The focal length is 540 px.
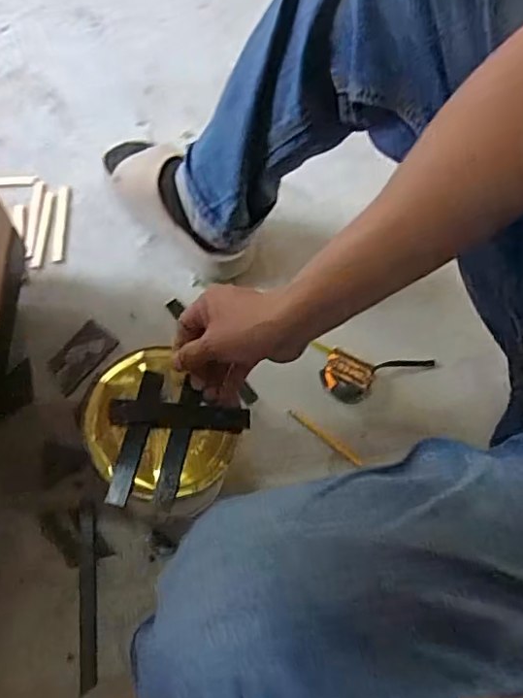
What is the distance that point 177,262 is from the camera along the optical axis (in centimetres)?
84.1

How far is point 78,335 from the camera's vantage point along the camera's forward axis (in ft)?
2.564

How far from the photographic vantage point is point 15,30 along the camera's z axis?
1019mm

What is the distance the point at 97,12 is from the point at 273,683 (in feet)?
3.808

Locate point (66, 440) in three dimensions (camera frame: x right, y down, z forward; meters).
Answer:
(-0.276, 0.134, 0.718)

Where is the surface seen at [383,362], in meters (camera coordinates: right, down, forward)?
(0.166, 0.032, 0.816)

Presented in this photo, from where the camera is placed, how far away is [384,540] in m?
0.233

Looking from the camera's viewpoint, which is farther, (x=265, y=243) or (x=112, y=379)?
(x=265, y=243)

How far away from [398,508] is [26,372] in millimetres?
637

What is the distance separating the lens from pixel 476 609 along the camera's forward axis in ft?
0.762

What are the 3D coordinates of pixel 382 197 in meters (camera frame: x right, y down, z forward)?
(0.080, -0.100, 0.427)

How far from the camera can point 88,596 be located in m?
0.638

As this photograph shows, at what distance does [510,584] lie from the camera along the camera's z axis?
0.795ft

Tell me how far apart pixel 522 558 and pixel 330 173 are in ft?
2.445

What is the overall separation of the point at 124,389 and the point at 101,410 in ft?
0.105

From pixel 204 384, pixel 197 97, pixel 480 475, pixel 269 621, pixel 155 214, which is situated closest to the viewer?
pixel 269 621

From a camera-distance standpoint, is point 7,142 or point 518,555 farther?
point 7,142

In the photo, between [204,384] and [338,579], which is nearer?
[338,579]

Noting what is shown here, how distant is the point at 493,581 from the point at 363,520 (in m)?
0.061

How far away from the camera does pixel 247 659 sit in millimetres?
202

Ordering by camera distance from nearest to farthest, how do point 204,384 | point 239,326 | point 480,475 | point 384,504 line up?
point 384,504 → point 480,475 → point 239,326 → point 204,384

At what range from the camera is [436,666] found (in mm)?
221

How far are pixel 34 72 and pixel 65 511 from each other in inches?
30.48
